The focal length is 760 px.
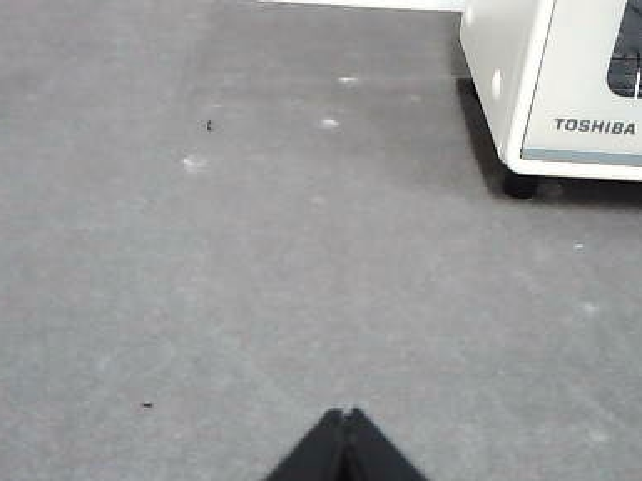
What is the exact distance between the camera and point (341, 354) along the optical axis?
0.30m

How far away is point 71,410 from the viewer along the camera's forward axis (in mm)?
271

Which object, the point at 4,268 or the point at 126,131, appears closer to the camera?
the point at 4,268

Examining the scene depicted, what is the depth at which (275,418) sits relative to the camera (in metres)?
0.27

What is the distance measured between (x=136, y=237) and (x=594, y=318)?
0.704ft

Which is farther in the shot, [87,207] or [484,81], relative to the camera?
[484,81]

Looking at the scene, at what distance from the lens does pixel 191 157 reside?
436 millimetres

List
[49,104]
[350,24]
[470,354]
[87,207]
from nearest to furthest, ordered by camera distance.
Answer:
[470,354]
[87,207]
[49,104]
[350,24]

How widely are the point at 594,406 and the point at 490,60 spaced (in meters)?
0.23

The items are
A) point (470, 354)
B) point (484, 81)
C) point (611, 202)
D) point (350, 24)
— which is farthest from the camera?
point (350, 24)

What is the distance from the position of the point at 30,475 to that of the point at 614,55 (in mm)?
304

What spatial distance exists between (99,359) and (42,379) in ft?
0.07

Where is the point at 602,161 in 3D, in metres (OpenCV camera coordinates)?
(0.144, -0.040, 0.387)

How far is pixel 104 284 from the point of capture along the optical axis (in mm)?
333

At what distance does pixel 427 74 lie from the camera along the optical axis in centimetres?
56.6

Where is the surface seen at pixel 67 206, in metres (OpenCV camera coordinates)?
(-0.126, -0.017, 0.385)

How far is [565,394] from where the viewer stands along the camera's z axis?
0.29 metres

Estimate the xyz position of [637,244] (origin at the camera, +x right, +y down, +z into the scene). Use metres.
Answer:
(0.162, 0.002, 0.384)

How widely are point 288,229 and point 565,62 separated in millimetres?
154

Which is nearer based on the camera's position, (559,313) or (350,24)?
(559,313)

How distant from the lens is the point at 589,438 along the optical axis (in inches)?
10.67

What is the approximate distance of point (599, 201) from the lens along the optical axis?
0.42 m

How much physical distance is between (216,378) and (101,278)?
0.08 m
